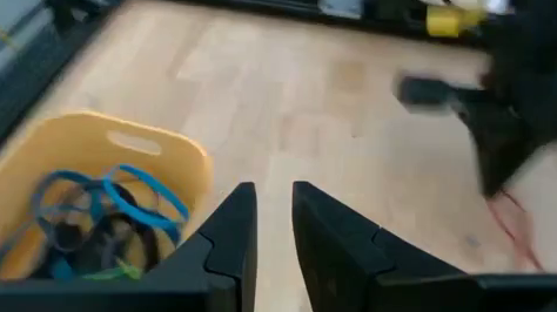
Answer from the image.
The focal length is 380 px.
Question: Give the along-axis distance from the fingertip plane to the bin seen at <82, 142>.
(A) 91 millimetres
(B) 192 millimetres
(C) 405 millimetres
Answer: B

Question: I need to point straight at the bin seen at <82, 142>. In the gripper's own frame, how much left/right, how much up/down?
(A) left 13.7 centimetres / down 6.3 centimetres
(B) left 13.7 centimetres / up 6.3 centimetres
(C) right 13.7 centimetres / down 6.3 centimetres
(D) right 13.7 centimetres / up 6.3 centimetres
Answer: A

